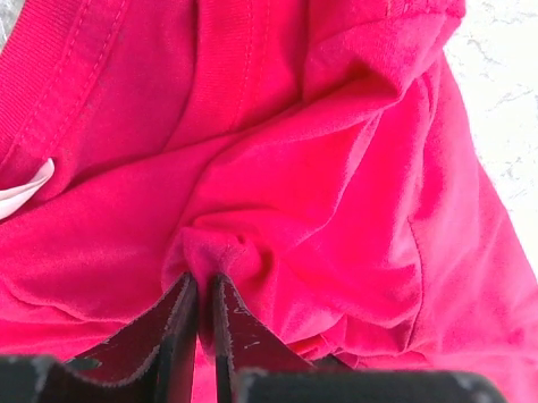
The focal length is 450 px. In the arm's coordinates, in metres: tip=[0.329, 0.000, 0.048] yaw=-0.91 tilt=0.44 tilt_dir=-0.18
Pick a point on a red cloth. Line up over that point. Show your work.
Red cloth: pixel (249, 116)
Spot straight below the gripper: (200, 271)
Offset right in the image ≈ 0.026 m
Offset up in the image ≈ 0.045 m
Image right, in the arm's axes = (cos(yaw), sin(yaw)) = (cos(-0.91), sin(-0.91)) = (0.614, -0.790)
Image up, in the arm's axes = (-sin(yaw), cos(yaw)) = (0.790, 0.614)
Move = offset right × image right + offset up × image up = 0.026 × (0.614, -0.790) + 0.045 × (0.790, 0.614) = (0.052, 0.007) m
New position = tip + move = (0.329, 0.000) + (0.052, 0.007) = (0.381, 0.007) m
Length of the move = √(0.052² + 0.007²) = 0.052 m
Lined up to begin with (within 0.02 m)? 0.052 ≥ 0.02, so no
